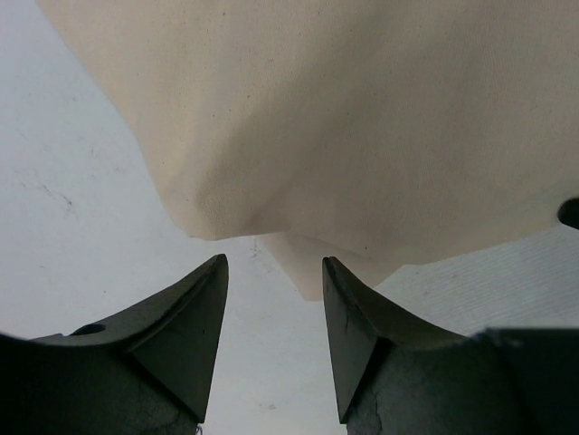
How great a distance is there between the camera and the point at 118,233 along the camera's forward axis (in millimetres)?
307

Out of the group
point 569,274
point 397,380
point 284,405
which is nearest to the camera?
point 397,380

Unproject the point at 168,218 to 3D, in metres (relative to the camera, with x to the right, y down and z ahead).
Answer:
(-0.096, -0.002, 0.287)

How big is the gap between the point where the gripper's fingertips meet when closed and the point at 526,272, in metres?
0.187

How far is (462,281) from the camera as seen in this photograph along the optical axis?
0.820 feet

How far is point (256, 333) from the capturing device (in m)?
0.322

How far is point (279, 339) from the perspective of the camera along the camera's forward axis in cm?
31.9

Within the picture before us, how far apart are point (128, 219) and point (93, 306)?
0.127 meters

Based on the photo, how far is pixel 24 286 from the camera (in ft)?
1.222

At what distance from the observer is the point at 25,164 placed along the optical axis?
29.6 cm

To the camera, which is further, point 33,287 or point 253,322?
point 33,287

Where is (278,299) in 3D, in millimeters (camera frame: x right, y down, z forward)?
(-8, 65, 298)

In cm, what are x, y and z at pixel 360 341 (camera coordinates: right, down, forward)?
(1.6, 2.5, 7.5)

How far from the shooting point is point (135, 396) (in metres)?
0.063

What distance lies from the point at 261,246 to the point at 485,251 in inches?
6.25

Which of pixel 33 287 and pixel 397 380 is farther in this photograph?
pixel 33 287

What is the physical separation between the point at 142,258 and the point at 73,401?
282mm

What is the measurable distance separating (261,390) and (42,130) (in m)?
0.304

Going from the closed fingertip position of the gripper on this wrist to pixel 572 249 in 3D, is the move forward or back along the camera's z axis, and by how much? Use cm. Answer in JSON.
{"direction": "forward", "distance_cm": 7.2}

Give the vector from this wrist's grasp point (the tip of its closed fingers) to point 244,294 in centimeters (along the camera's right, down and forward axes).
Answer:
(-3.2, 4.6, 15.5)

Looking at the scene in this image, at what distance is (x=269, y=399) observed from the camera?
1.188ft

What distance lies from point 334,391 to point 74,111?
1.061 feet

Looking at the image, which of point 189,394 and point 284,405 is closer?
point 189,394

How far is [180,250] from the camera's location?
29.9 cm

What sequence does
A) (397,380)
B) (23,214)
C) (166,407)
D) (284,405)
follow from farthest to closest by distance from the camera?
(284,405) > (23,214) > (166,407) > (397,380)

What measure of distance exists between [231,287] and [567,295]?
0.246 meters

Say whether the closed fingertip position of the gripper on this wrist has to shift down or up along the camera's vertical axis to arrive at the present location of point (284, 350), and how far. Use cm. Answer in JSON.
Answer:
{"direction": "down", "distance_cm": 10.0}
